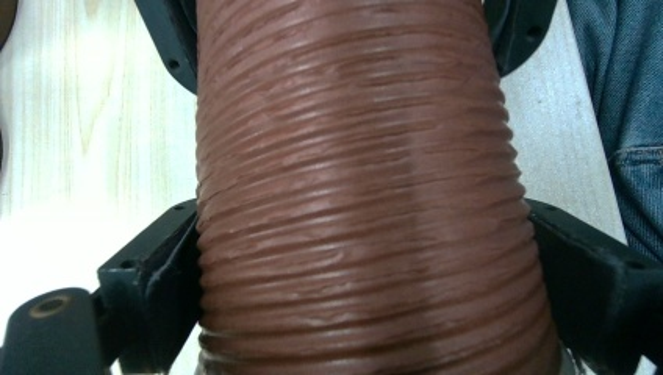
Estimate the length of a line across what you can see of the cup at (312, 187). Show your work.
Real size ≈ 6.4 cm
Edge pixels: (199, 187), (521, 187)
Size in pixels = 521 - 199 = 322 px
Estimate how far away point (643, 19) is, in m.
0.18
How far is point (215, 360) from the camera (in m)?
0.06
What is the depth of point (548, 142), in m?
0.15
